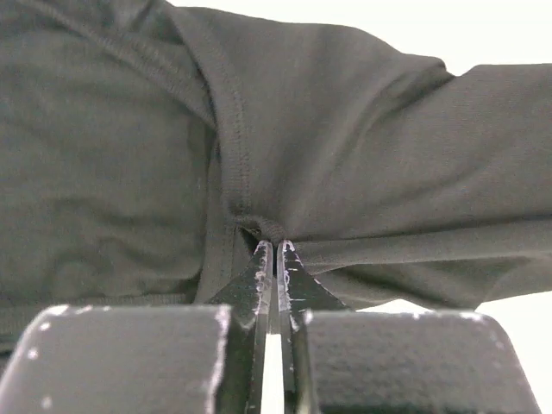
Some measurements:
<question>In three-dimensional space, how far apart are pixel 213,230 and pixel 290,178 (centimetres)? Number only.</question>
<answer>5.0</answer>
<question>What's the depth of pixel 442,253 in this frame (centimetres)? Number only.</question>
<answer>18.5</answer>
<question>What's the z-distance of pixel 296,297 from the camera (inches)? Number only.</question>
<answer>3.4</answer>
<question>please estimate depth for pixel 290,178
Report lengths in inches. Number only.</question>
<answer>6.9</answer>
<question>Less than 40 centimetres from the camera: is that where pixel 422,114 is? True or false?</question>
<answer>true</answer>
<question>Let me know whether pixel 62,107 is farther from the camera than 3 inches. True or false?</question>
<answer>true</answer>
